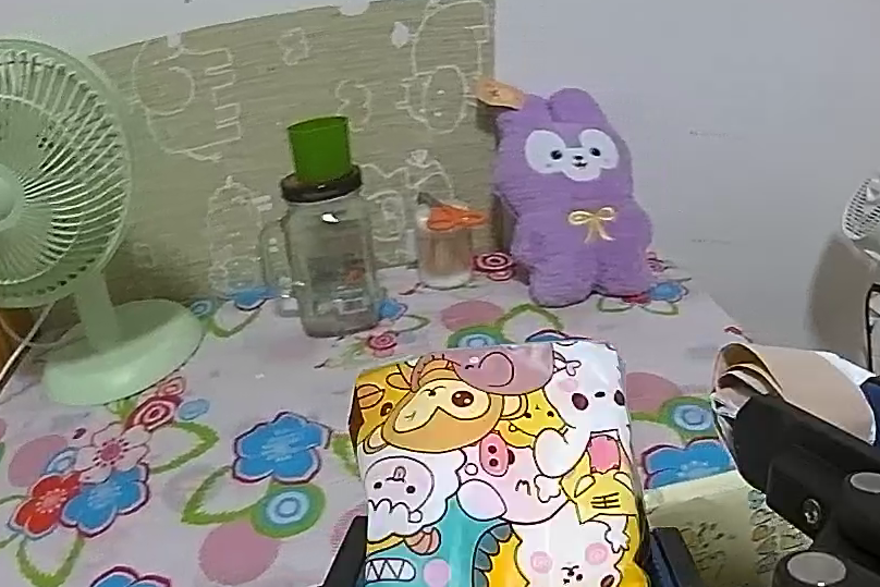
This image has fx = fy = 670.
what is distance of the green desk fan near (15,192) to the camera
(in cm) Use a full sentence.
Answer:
Seen from the camera, the green desk fan near (15,192) lies at a depth of 36.8 cm.
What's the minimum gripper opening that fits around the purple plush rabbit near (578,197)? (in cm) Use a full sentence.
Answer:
The breadth of the purple plush rabbit near (578,197) is about 13.7 cm.
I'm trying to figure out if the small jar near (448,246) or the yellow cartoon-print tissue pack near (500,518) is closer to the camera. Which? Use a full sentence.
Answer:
Looking at the small jar near (448,246) and the yellow cartoon-print tissue pack near (500,518), the camera sits closer to the yellow cartoon-print tissue pack.
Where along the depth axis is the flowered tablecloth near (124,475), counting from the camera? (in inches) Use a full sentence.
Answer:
Measured from the camera, the flowered tablecloth near (124,475) is 17.0 in away.
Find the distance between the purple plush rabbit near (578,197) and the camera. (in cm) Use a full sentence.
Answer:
The depth of the purple plush rabbit near (578,197) is 60.0 cm.
